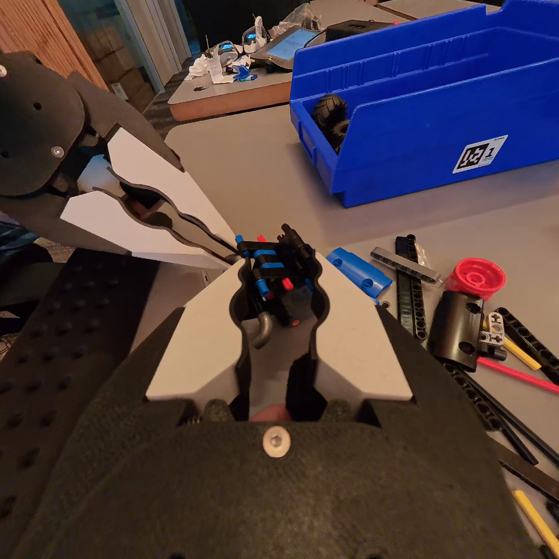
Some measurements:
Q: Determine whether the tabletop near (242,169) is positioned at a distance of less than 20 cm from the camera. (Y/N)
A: N
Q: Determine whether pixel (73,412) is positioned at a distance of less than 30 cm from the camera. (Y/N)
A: Y
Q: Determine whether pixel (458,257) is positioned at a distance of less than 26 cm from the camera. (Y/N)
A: Y
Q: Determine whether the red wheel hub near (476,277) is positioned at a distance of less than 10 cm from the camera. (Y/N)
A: N
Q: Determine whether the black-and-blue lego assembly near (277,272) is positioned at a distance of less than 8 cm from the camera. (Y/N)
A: N
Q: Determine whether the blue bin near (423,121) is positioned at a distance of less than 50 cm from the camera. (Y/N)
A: Y
